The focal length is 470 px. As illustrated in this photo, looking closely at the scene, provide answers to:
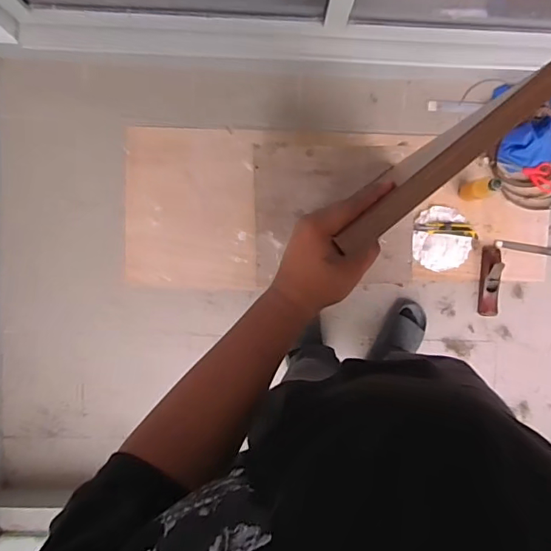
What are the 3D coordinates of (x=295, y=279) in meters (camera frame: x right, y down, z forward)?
(0.019, 0.003, 0.427)

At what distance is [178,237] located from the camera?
1.302 metres

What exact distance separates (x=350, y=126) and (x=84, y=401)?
108.2 cm

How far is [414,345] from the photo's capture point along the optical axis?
1.281m

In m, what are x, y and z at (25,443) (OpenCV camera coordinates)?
(-0.710, 0.478, 1.373)

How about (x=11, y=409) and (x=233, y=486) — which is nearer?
(x=233, y=486)

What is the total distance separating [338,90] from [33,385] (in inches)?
46.12

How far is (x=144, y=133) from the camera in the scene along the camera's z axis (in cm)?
121.8

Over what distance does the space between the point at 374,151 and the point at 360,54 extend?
0.307 meters

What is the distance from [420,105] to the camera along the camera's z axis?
4.293 feet

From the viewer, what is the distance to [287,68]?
4.024 feet

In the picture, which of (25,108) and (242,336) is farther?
(25,108)

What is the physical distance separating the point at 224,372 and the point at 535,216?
115.8 centimetres

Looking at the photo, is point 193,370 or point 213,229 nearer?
point 193,370

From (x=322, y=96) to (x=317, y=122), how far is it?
75 millimetres

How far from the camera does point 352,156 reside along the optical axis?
1009 millimetres

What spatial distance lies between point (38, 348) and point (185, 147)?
2.234 feet

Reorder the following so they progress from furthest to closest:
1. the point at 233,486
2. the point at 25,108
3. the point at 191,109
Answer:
the point at 191,109, the point at 25,108, the point at 233,486

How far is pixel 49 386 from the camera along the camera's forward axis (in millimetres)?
1348

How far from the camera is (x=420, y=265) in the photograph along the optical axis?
1304mm

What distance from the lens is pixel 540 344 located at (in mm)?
1308

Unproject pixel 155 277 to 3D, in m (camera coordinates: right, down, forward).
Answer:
(-0.328, 0.005, 1.307)

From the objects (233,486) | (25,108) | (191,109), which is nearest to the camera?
(233,486)
